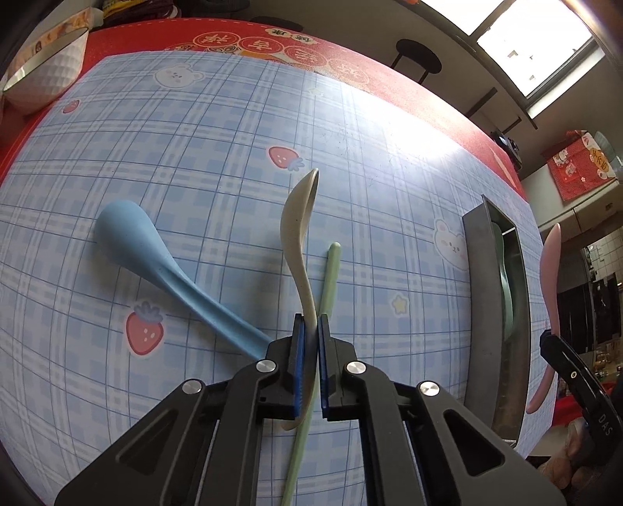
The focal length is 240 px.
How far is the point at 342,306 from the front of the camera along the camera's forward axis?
0.505 feet

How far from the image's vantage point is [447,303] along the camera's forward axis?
7.49 inches

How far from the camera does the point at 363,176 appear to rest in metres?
0.20

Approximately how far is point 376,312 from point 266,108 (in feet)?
0.67

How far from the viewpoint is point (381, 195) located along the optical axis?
0.666 feet

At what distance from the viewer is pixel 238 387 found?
0.07m

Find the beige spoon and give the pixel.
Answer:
(298, 237)

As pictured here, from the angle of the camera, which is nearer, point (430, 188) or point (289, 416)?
point (289, 416)

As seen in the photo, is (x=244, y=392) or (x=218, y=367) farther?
(x=218, y=367)

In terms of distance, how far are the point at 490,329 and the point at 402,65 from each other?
1230 mm

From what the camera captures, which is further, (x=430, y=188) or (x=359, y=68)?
(x=359, y=68)

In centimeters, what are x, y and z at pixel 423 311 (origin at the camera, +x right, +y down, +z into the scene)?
(9.3, 4.3, 17.7)

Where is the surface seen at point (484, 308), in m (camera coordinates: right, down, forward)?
(0.170, 0.048, 0.183)

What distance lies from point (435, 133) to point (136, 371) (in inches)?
17.95

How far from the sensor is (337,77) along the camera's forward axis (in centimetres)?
26.9

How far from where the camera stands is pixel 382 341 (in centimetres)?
15.6

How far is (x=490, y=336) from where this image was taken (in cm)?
16.6

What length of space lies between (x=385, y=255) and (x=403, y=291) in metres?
0.03
